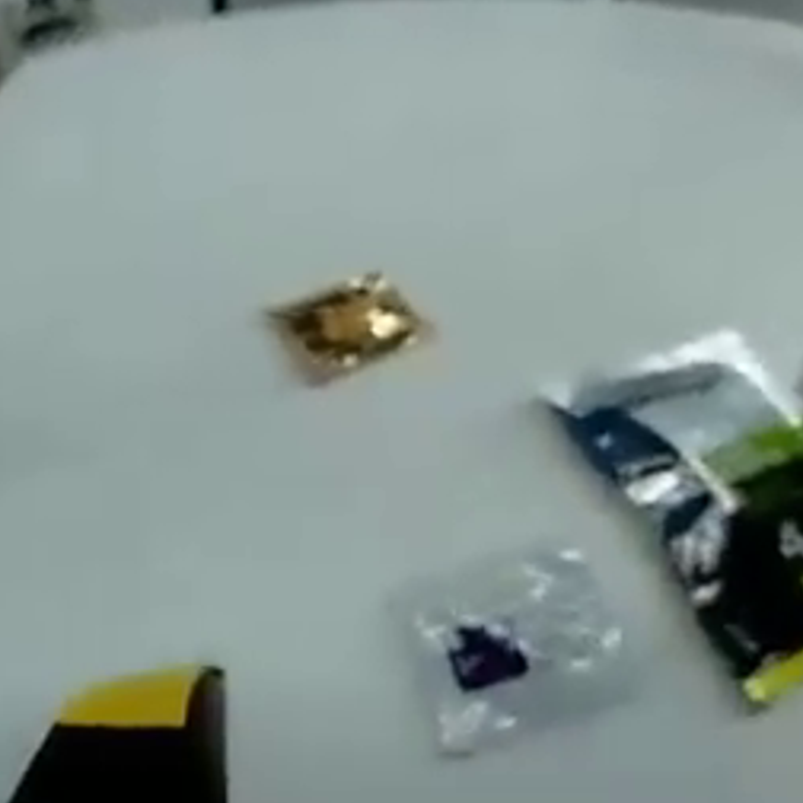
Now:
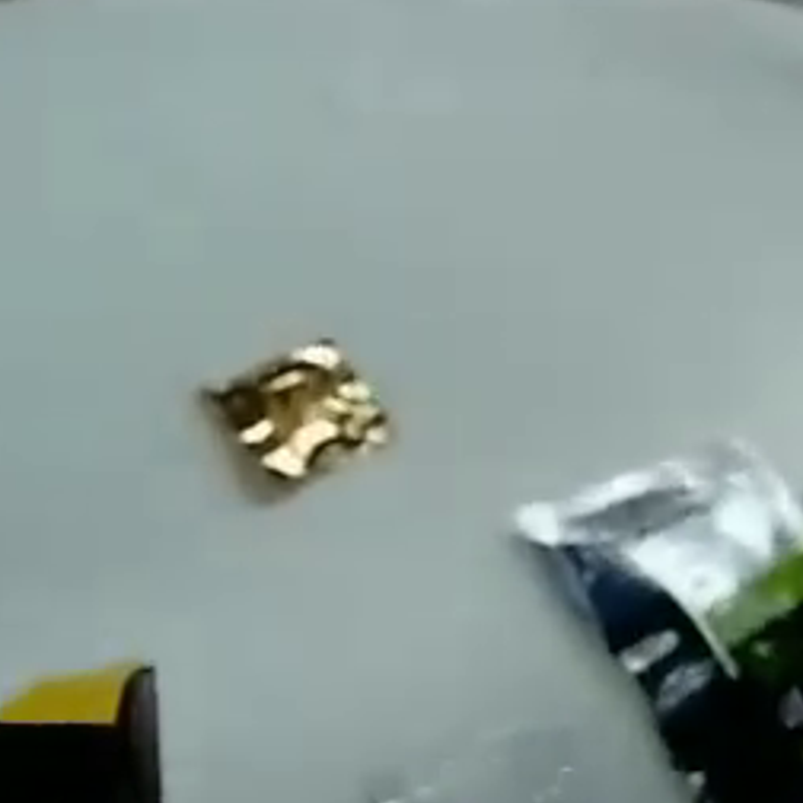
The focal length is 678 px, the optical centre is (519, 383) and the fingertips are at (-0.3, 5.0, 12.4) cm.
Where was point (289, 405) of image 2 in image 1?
[341, 317]
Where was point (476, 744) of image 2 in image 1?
[496, 561]
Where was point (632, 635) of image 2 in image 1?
[637, 475]
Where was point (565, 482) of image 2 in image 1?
[578, 363]
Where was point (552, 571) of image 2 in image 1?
[566, 428]
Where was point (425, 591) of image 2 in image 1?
[455, 444]
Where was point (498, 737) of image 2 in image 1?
[516, 555]
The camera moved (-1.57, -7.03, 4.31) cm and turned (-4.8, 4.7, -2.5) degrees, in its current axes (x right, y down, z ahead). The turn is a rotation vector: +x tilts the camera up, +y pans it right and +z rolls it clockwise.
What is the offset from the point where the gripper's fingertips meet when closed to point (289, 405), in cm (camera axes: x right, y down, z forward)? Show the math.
Match in image 1: (341, 317)
Lens distortion: small
Corrected for the turn = (341, 317) rotated by (4.8, -4.7, 2.5) degrees = (282, 247)
Shift in y = 247 − 405 = -158 px
Pixels from centre = 247 − 383 = -136 px
Depth = (focal length × move down − pixels from centre × move ahead) / shift = (678 × (-7.03) − (-136) × 4.31) / (-158) = (-4766.34 − (-586.16)) / (-158) = -4180.18 / (-158) = 26.5 cm
Right of the camera ≈ -9.4 cm
Down from the camera ≈ 0.9 cm
From the fingertips = (right, down, depth) − fingertips = (-9.4, 0.9, 26.5) − (-0.3, 5.0, 12.4) = (-9.1, -4.1, 14.1) cm
Between the fingers? no
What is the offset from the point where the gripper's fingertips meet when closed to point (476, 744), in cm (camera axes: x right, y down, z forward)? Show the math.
Match in image 1: (496, 561)
Lens distortion: too large to triangulate
Estimated depth ≈ 18.5 cm
Right of the camera ≈ -1.3 cm
Down from the camera ≈ 11.0 cm
From the fingertips = (right, down, depth) − fingertips = (-1.3, 11.0, 18.5) − (-0.3, 5.0, 12.4) = (-1.0, 6.0, 6.1) cm
Between the fingers? no
